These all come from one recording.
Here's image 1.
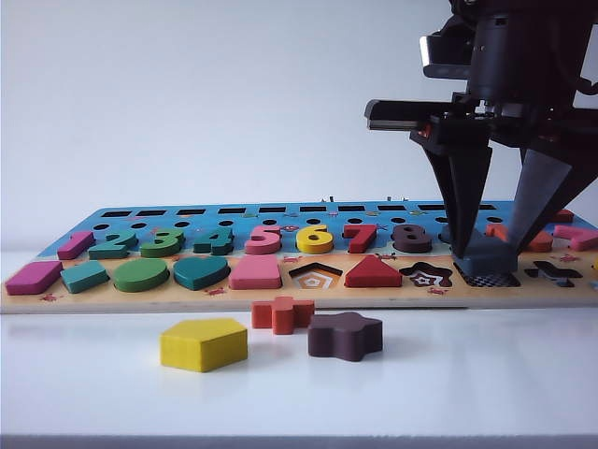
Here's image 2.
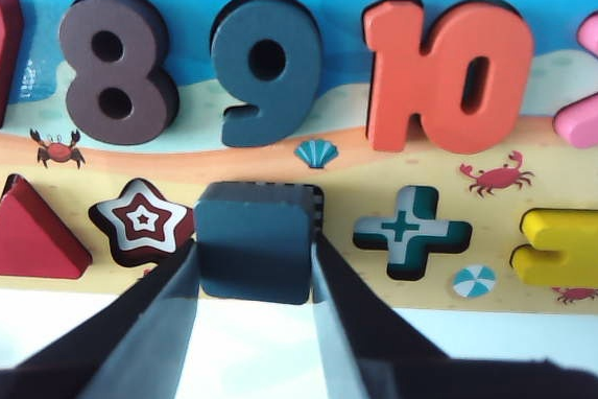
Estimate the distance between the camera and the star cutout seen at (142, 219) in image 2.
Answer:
15.4 cm.
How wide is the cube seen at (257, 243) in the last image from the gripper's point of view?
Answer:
3.0 cm.
